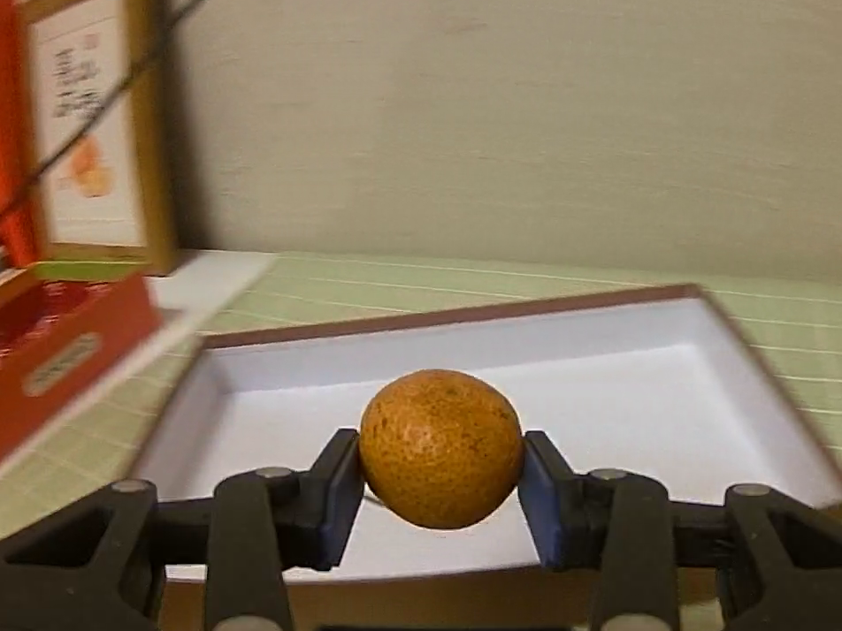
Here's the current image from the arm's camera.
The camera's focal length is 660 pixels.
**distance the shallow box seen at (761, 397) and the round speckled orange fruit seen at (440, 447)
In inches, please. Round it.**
Somewhere around 10 inches.

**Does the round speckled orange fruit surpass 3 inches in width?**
No.

